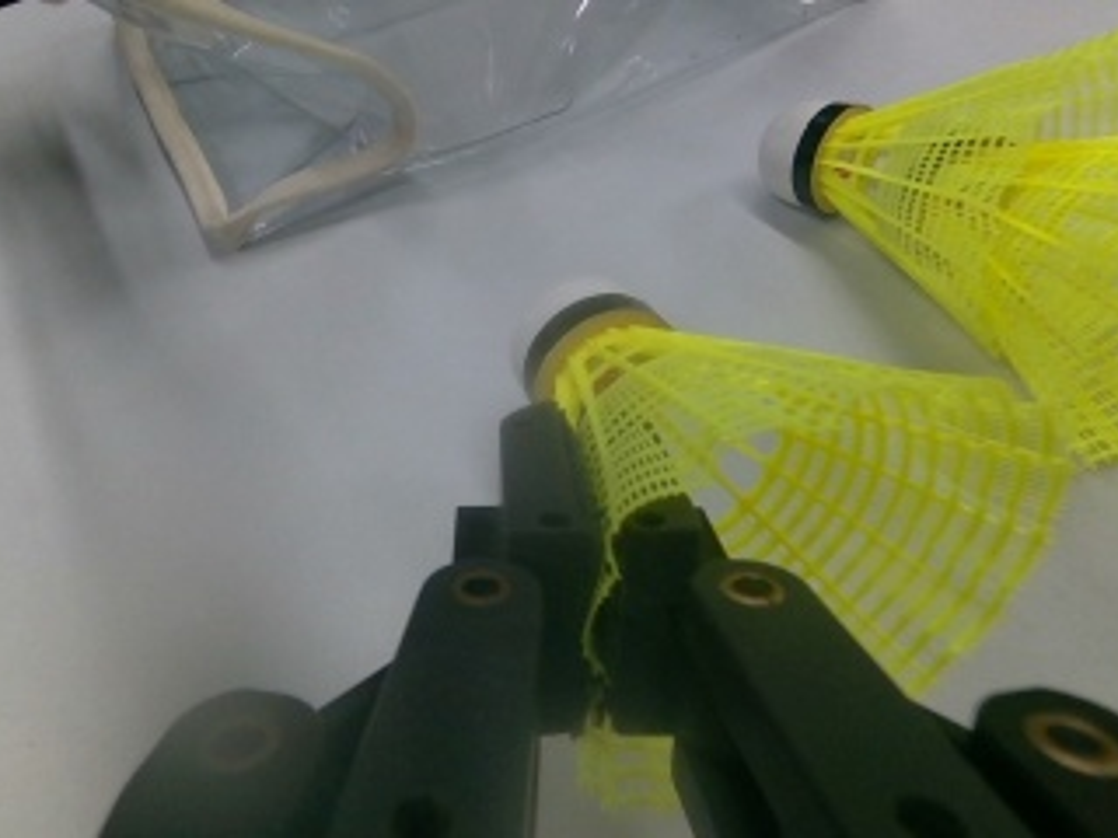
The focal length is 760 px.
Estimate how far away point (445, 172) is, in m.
0.237
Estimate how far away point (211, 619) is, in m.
0.156
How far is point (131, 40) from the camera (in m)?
0.321
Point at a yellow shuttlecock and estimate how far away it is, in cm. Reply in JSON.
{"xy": [1025, 183], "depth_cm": 13.6}
